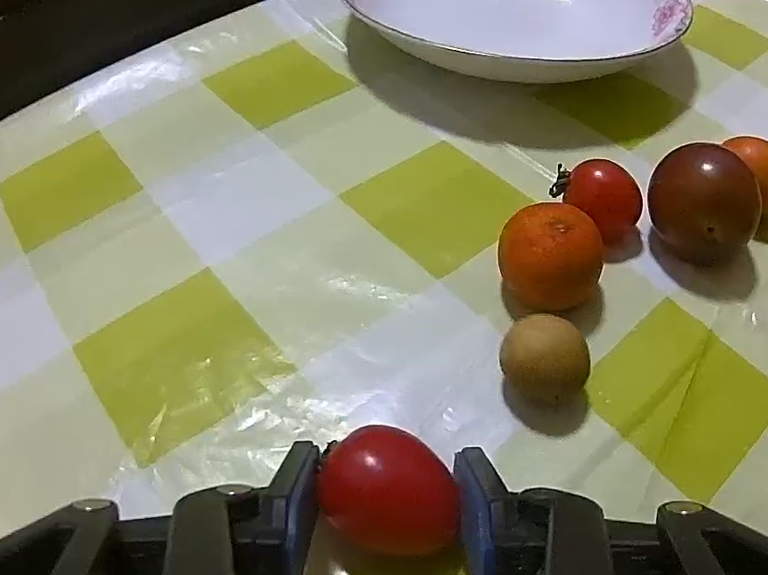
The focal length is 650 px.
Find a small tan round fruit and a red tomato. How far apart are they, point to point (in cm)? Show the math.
Small tan round fruit: at (546, 359), depth ~ 17.3 cm
Red tomato: at (390, 494), depth ~ 13.8 cm
Gap in the image plane ~ 5.0 cm
Depth gap = 17.3 - 13.8 = 3.5 cm
Distance = sqrt(gap in the image plane**2 + depth gap**2) = sqrt(5.0**2 + 3.5**2) = 6.1 cm
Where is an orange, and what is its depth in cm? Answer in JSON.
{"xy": [550, 244], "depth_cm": 19.3}
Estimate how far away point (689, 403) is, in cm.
18.4
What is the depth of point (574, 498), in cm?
10.4
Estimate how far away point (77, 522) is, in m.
0.087
